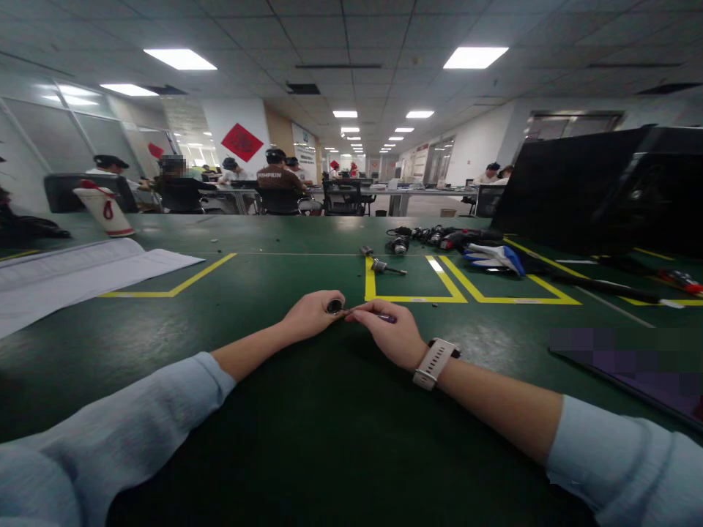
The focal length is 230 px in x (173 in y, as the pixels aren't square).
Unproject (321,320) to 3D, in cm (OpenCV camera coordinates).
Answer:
(-4.2, 10.9, 32.9)

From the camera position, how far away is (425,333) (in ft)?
1.147

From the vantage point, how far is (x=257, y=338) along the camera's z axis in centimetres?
27.9

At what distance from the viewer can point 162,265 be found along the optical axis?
59.6cm

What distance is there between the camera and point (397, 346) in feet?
0.820

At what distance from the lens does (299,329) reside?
0.306 m

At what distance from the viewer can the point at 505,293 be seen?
0.460 metres

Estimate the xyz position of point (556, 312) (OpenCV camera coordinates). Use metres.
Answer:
(0.369, 0.116, 0.404)

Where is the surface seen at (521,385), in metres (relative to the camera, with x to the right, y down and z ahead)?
(0.155, 0.147, 0.205)

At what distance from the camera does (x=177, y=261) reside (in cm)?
61.8

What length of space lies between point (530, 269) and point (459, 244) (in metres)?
0.211

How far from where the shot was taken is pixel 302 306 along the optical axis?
12.96 inches

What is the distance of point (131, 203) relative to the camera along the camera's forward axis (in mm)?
2191
